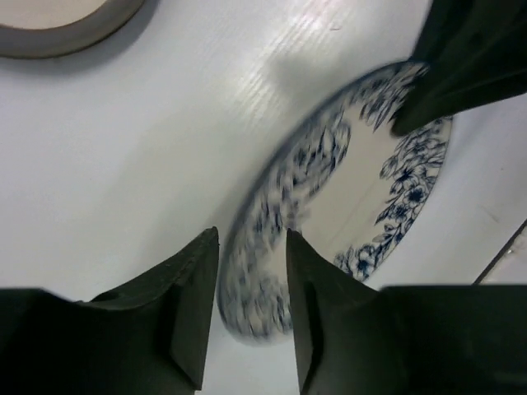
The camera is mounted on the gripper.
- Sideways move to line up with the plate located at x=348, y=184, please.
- Roughly 6.6 cm right.
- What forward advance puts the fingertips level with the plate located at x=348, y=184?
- 7.2 cm or so.
